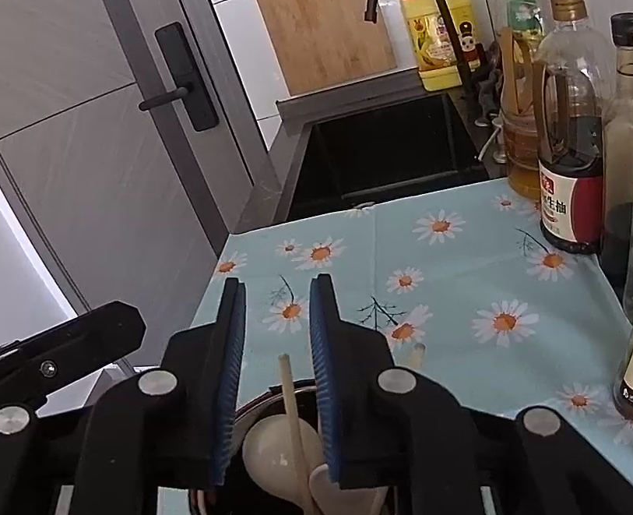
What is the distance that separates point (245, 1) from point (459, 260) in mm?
770

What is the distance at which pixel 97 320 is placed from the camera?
0.15m

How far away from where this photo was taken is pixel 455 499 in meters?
0.06

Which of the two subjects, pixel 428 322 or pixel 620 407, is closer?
pixel 620 407

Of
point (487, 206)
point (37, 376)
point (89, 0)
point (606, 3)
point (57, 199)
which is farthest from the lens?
point (57, 199)

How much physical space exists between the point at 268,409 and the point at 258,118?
0.98 m

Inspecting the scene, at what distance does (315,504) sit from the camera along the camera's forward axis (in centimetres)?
22.4

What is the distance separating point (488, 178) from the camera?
0.64m

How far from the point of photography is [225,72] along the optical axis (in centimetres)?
105.2

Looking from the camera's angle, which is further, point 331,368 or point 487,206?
point 487,206

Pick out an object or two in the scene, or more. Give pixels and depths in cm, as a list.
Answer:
- black sink [381,156]: 103.9 cm

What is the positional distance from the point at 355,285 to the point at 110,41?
36.60 inches

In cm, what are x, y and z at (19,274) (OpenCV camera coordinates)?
(-101.3, 9.7, 142.2)

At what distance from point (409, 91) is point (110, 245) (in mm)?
1019

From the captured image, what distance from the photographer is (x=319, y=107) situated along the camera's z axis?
1.04m

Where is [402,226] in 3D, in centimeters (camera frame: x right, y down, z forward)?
(10.9, -3.8, 59.8)

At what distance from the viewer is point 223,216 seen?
4.303ft

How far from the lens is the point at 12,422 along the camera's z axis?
2.63 inches
